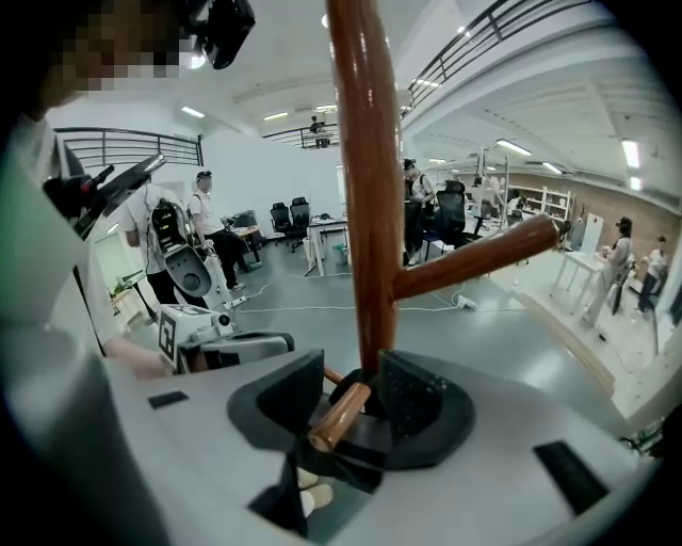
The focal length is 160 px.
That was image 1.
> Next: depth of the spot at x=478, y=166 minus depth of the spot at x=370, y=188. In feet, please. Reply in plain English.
The spot at x=478, y=166 is 4.7 feet farther back.
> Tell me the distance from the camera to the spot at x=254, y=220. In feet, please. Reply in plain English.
The depth is 13.8 feet.
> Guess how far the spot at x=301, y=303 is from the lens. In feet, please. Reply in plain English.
Somewhere near 6.5 feet.
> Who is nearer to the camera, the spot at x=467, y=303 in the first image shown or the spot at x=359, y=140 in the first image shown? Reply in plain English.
the spot at x=359, y=140 in the first image shown
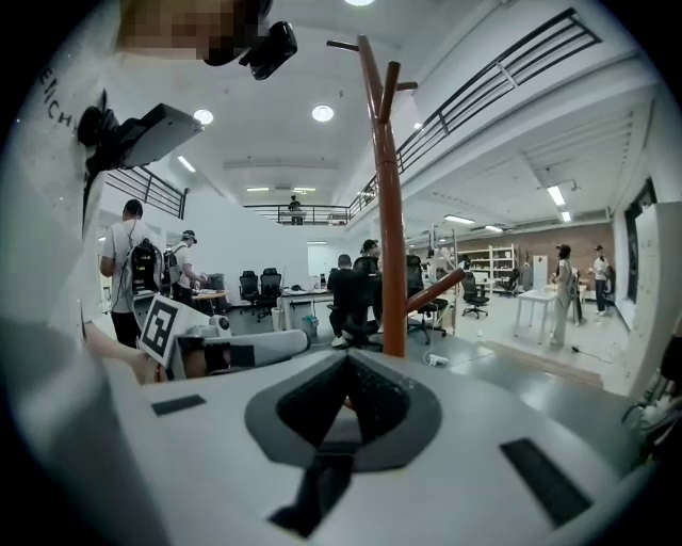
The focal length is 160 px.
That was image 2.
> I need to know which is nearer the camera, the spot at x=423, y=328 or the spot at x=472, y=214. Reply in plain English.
The spot at x=423, y=328 is in front.
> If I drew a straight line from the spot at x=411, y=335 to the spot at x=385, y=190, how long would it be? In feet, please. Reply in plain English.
8.4 feet
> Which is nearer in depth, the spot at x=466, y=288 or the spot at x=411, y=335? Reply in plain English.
The spot at x=411, y=335 is nearer.
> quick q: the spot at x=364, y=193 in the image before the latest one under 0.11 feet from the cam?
No.
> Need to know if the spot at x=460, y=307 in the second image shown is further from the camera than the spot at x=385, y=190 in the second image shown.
Yes.
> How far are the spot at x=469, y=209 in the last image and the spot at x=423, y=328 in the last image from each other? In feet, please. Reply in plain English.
I'd say 11.6 feet.
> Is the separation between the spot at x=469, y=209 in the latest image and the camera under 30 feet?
Yes.
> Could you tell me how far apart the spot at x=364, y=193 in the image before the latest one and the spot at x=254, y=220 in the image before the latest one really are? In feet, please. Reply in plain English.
Approximately 16.8 feet.
